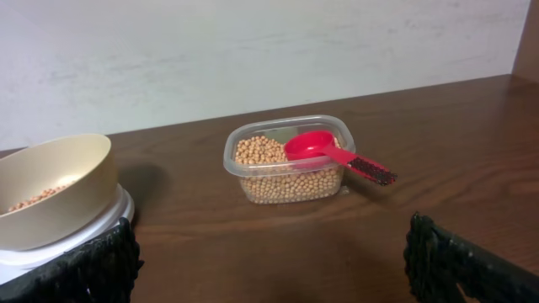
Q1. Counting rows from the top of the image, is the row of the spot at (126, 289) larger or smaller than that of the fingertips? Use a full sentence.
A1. The row number is larger for the spot at (126, 289).

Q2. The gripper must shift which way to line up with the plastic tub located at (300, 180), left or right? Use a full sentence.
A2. Relative to the end effector, the plastic tub falls on the right.

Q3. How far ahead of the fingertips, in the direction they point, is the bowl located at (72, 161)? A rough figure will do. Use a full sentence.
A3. The approach depth from the fingertips to the bowl located at (72, 161) is about 266 mm.

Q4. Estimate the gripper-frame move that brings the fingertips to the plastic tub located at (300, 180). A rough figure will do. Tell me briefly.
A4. Shift 38 mm right, 94 mm down and 205 mm forward.

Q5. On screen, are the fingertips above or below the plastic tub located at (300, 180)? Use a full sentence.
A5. The fingertips appear below the plastic tub located at (300, 180) in the picture.

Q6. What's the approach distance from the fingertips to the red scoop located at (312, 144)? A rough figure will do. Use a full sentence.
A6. Looking down the gripper's axis, the fingertips are behind the red scoop by 249 mm.

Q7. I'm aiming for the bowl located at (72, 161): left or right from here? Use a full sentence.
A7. In the photo, the bowl located at (72, 161) is found to the left of the gripper.

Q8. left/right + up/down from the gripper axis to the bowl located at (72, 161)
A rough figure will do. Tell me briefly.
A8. Shift 276 mm left and 101 mm down.

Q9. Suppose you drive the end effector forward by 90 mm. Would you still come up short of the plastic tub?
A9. Yes

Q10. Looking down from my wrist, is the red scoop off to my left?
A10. No

